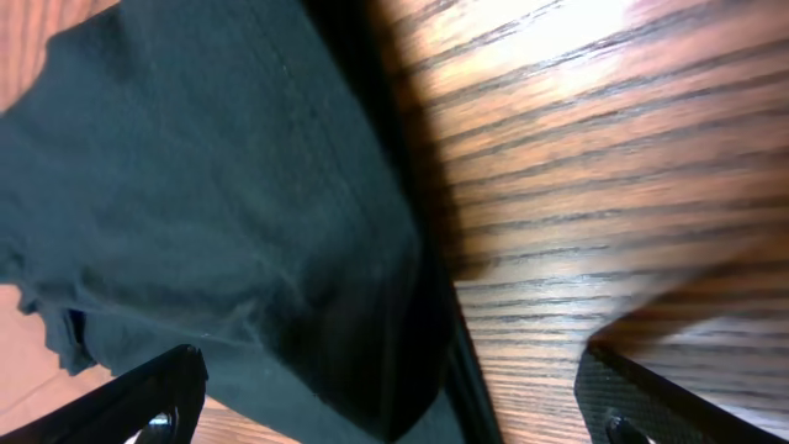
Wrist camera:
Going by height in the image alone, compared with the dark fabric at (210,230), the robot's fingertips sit lower.
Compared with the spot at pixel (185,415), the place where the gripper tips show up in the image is higher.
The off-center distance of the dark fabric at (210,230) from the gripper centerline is 7 centimeters to the left.
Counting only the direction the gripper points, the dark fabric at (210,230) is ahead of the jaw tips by 7 centimeters.
